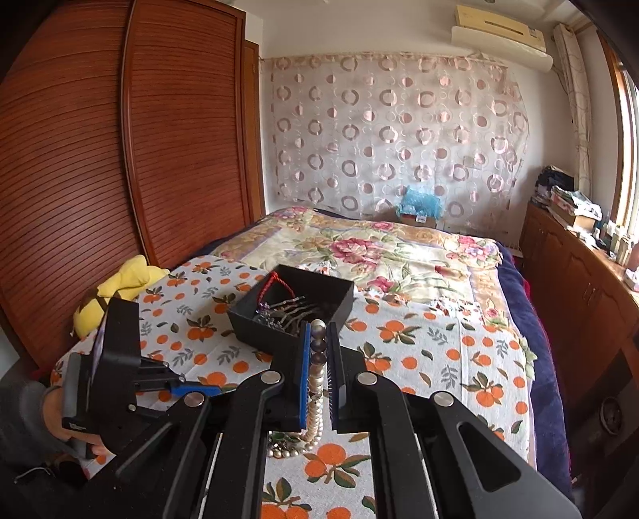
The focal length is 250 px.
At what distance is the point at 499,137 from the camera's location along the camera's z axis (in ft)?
4.338

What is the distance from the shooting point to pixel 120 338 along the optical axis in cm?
12.3

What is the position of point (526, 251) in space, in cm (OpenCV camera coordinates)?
(170.5, -14.5, 148.0)

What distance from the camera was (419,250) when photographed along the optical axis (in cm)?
116.0

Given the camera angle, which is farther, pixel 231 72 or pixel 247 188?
pixel 247 188

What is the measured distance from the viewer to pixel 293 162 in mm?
2152

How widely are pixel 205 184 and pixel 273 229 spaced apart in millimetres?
447

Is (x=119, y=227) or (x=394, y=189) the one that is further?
(x=394, y=189)

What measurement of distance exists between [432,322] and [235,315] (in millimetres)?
279

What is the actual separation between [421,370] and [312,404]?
207 millimetres

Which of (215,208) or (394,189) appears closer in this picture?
(215,208)

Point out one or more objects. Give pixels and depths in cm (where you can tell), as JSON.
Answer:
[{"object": "pearl necklace", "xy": [318, 375]}, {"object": "wooden wardrobe", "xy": [120, 160], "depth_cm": 64.1}, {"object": "yellow plush toy", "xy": [120, 288], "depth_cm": 56.5}, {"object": "cluttered sideboard", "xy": [579, 260]}, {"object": "floral quilt", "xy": [380, 248], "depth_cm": 119.6}]

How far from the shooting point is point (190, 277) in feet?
1.538

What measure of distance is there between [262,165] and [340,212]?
0.919 meters

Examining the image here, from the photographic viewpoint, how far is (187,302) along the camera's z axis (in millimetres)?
395

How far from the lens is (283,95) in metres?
1.837

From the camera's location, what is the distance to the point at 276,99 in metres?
1.874

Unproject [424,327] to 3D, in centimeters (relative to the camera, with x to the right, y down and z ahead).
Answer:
(15.6, 8.7, 33.3)
